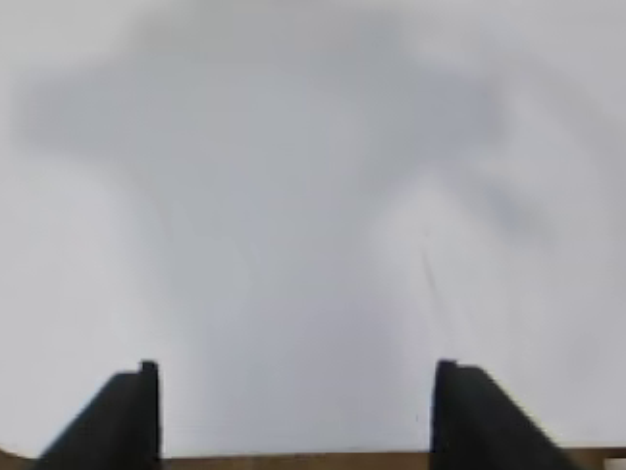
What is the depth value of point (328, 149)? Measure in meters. 0.327 m
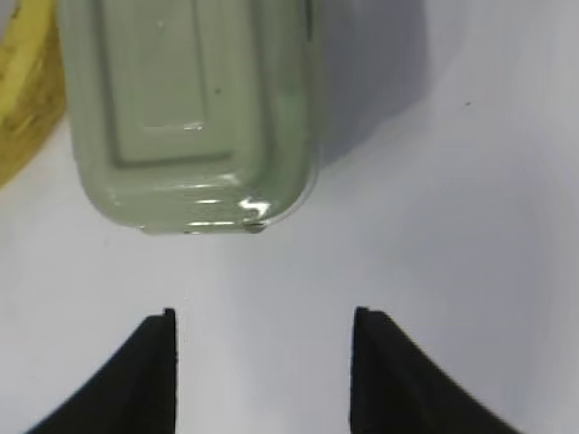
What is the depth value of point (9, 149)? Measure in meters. 0.293 m
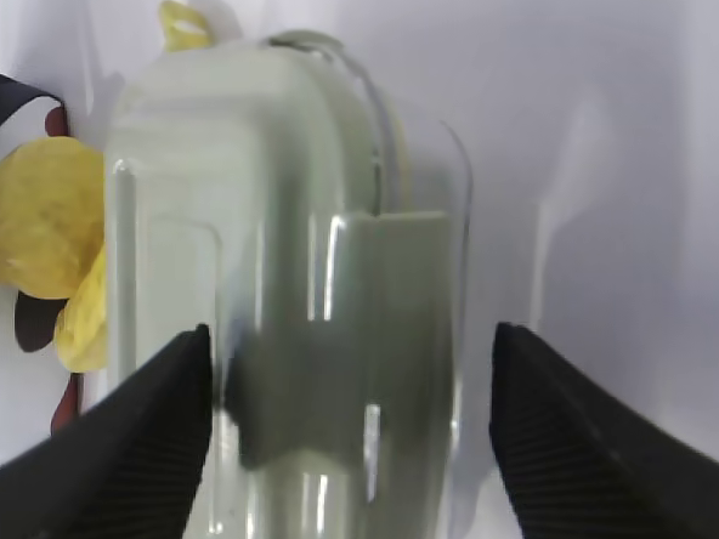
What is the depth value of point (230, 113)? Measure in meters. 0.113 m
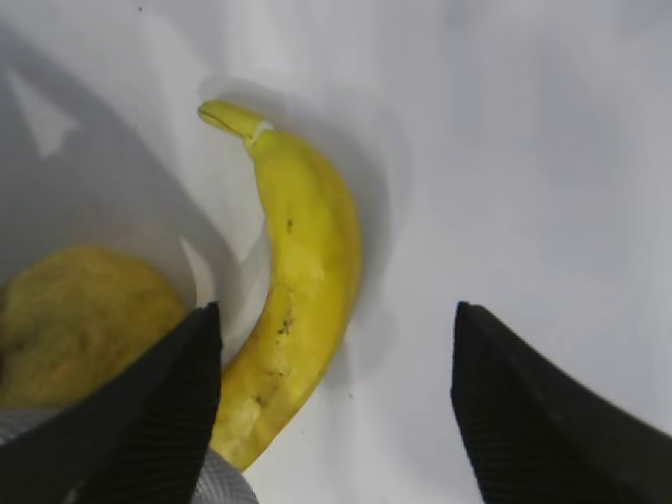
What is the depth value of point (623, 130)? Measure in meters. 0.208 m
